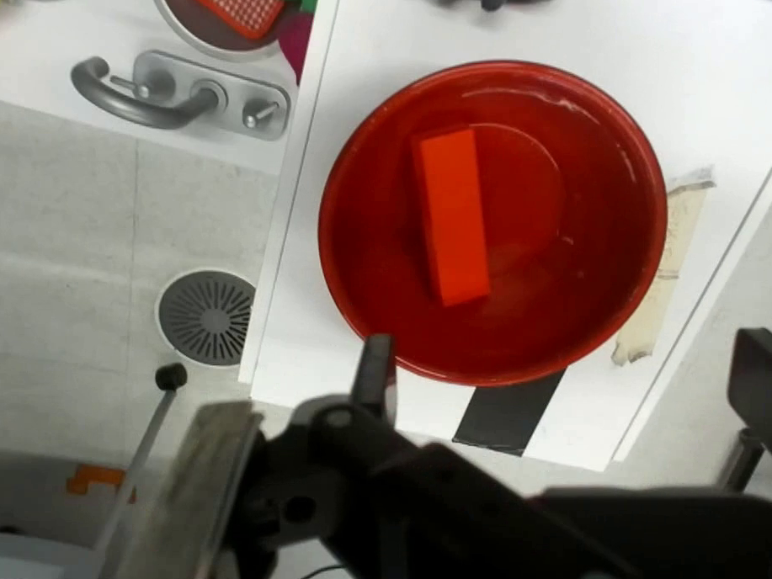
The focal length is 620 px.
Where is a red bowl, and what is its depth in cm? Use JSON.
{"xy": [590, 322], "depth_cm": 30.3}
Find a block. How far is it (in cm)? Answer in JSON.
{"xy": [455, 218], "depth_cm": 30.0}
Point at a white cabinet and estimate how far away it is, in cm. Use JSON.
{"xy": [726, 79], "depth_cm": 30.4}
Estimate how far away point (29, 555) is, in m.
1.00
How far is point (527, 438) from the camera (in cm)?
38.9
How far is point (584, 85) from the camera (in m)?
0.25
